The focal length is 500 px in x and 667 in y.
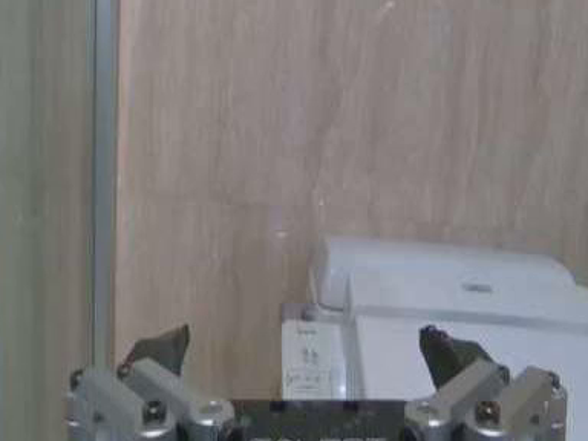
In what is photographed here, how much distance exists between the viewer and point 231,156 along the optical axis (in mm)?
911

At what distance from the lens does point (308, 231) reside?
95.2cm

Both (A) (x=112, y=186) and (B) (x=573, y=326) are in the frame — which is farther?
(A) (x=112, y=186)

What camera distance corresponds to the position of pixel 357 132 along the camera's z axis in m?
0.919

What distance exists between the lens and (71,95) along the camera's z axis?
78.5 centimetres

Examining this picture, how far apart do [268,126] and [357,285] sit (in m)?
0.305

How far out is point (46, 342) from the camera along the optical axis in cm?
77.3

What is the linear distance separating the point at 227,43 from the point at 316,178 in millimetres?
245

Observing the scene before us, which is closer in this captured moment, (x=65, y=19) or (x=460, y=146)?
(x=65, y=19)

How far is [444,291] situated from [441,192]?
0.908ft

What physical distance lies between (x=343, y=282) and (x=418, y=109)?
0.319 metres

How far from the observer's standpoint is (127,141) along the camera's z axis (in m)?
0.894

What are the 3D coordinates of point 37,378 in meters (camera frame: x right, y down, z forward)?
(-0.384, 0.177, 0.743)

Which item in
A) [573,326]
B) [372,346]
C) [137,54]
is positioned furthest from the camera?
[137,54]

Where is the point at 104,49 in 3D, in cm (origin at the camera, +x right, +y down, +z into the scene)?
(-32.5, -21.9, 83.4)

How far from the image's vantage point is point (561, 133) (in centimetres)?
95.2

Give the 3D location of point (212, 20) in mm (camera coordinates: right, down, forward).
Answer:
(-145, -263, 858)

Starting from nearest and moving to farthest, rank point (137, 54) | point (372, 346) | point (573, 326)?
point (372, 346)
point (573, 326)
point (137, 54)

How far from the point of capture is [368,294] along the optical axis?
0.705 meters

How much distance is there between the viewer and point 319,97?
90.0 centimetres

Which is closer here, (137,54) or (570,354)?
(570,354)

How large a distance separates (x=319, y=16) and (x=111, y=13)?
0.358m

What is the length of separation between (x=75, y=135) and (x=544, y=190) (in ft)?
2.845
